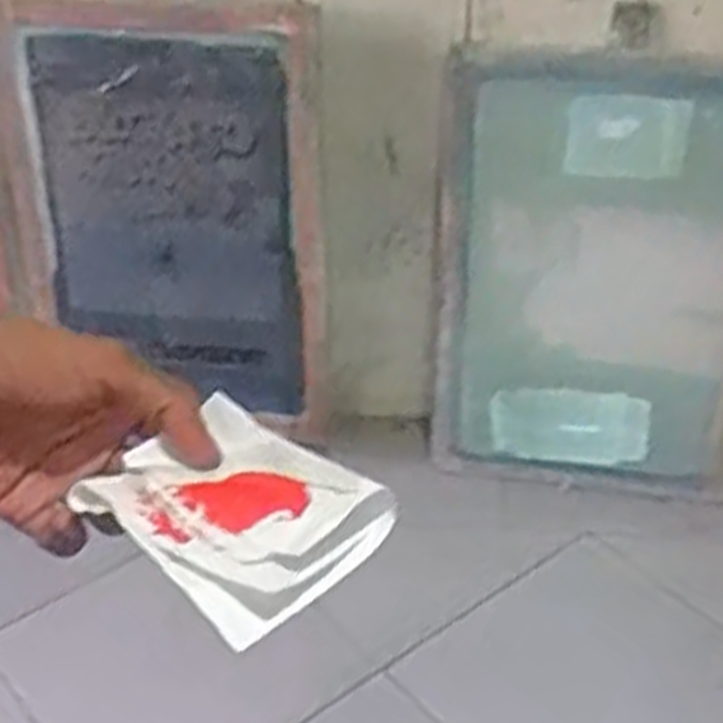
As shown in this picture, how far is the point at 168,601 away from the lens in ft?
5.188

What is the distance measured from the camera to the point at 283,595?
1.338ft

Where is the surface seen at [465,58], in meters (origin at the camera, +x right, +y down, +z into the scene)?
(0.136, -0.395, 1.478)

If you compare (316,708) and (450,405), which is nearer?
(316,708)

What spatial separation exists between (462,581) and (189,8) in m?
0.860

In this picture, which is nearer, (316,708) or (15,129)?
(316,708)

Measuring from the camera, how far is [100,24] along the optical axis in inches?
58.82

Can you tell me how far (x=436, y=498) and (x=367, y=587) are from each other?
0.188 m

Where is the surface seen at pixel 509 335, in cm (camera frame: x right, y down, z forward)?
(21.6, -3.7, 164.3)

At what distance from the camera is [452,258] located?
5.339 ft

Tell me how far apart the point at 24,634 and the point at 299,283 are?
24.20 inches

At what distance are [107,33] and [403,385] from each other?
64.7cm

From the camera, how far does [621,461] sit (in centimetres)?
172.1

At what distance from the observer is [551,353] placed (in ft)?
5.459

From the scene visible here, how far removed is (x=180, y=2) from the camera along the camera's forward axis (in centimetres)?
146.6

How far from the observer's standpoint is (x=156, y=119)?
1.528 m

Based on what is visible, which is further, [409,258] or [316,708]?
[409,258]

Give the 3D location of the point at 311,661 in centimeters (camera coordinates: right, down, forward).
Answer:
(-6.6, 40.1, 149.9)

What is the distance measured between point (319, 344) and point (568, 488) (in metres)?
0.444

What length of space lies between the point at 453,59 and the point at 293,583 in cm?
118.8

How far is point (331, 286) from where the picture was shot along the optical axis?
5.641 ft
